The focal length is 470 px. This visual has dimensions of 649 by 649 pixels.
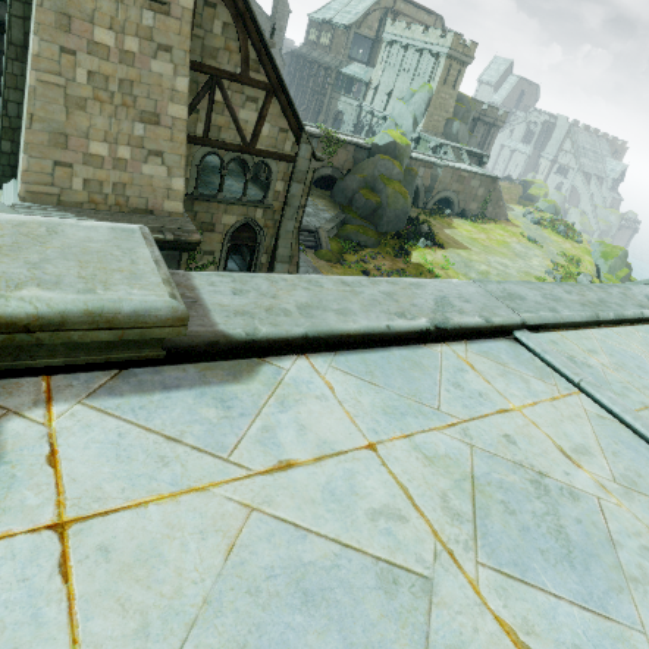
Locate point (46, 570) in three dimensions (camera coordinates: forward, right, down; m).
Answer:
(1.50, -0.79, 0.71)

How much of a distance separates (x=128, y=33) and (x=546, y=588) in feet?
50.7

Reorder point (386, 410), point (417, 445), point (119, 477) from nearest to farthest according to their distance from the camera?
point (119, 477) < point (417, 445) < point (386, 410)

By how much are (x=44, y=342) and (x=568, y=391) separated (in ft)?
10.3

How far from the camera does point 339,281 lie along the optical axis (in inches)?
134

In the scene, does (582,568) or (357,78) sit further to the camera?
(357,78)

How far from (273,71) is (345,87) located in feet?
188

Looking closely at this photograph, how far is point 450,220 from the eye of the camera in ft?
151

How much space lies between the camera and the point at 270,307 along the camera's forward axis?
9.23 feet

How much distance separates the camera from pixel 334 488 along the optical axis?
199 cm

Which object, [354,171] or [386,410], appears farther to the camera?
[354,171]

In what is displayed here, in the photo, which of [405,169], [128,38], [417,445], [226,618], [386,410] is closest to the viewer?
[226,618]

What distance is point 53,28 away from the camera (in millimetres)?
12260

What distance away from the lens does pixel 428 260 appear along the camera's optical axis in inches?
1364

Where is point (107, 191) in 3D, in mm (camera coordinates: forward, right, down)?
(14684, -6347, -4005)

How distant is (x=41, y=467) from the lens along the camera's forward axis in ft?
5.83

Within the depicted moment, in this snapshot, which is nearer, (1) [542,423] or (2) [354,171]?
(1) [542,423]

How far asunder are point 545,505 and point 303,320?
5.23ft

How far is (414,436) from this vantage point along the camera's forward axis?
7.85 feet

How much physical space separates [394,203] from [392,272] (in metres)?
7.30

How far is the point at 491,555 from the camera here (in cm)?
188

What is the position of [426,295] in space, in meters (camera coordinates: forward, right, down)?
(3.61, 0.81, -0.23)

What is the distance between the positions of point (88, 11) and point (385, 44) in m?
57.4
